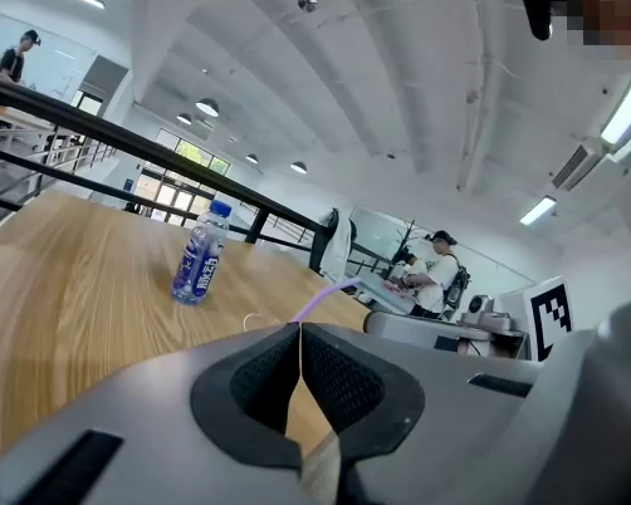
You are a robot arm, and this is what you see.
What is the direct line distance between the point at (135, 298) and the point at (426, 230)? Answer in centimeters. 551.7 cm
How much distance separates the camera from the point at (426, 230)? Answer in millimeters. 4662 mm
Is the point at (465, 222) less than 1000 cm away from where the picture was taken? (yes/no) yes
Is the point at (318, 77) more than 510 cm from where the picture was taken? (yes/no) no
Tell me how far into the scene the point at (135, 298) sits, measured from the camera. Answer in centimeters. 25.2 cm
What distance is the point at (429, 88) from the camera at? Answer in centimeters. 215.7 cm
